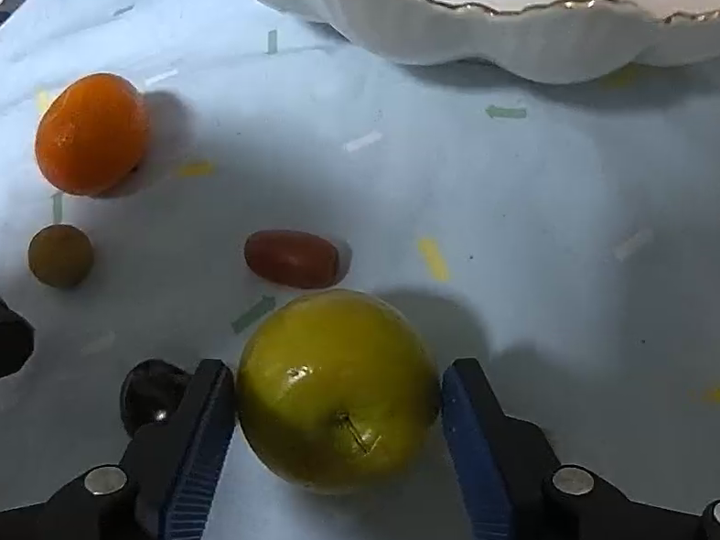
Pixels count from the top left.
Which would be the incorrect pick if the instruction was 'take the one on the left in this view', the yellow-brown small fruit at (58, 257) or the green apple? The green apple.
Suppose the yellow-brown small fruit at (58, 257) gets towed away from the green apple. Which side of the yellow-brown small fruit at (58, 257) is at the front, left or right? Left.
If told to leave out the wider object, which of the yellow-brown small fruit at (58, 257) or the green apple would you keep? The yellow-brown small fruit.
Someone says the yellow-brown small fruit at (58, 257) is nearer to the camera than the green apple. Are they right? No.
With only a small cloth at hand, which would be harder to cover completely, the yellow-brown small fruit at (58, 257) or the green apple? The green apple.
Turn the image upside down: which of the yellow-brown small fruit at (58, 257) or the green apple would now appear lower? The yellow-brown small fruit.
